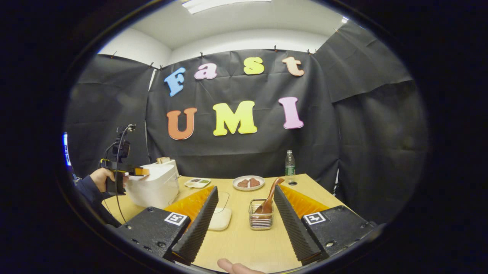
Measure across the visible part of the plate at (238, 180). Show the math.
Physical size ≈ 19.7 cm
Edge pixels: (232, 183), (264, 183)
Size in pixels = 264 - 232 = 32 px
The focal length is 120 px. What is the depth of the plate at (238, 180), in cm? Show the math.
Depth = focal length * physical size / size in pixels = 120 * 19.7 / 32 = 73.9 cm
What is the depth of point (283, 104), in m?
0.94
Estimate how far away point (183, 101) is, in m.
0.94
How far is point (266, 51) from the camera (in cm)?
100.7
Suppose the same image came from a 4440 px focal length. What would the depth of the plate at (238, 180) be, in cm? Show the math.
Depth = focal length * physical size / size in pixels = 4440 * 19.7 / 32 = 2733.4 cm
